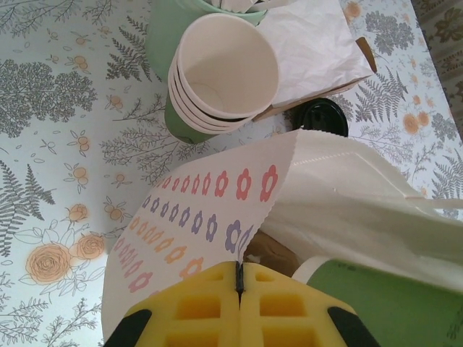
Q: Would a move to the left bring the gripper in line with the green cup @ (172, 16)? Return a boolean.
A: true
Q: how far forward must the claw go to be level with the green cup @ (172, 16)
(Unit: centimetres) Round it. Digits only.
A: 22
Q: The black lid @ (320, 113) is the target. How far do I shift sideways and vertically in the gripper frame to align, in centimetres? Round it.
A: right: 13 and down: 3
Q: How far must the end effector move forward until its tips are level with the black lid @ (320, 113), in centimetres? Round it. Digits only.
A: 35
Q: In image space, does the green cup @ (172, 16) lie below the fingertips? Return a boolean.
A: false
